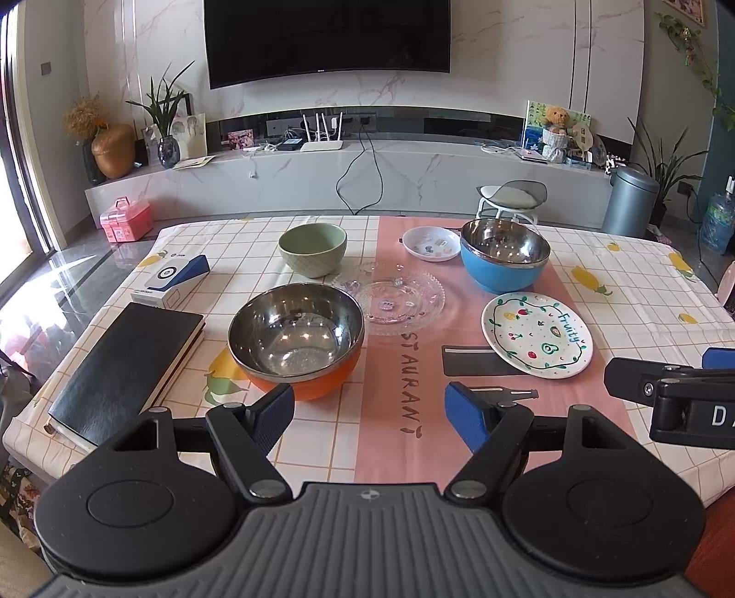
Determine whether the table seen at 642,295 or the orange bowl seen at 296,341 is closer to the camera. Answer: Pretty sure it's the orange bowl.
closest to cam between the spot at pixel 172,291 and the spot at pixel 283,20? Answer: The spot at pixel 172,291, I think.
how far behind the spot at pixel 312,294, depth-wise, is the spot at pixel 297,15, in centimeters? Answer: Roughly 76.5 cm farther from the camera.
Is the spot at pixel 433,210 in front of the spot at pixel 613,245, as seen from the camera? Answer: no
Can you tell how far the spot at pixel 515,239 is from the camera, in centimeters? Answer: About 44.4 cm from the camera.
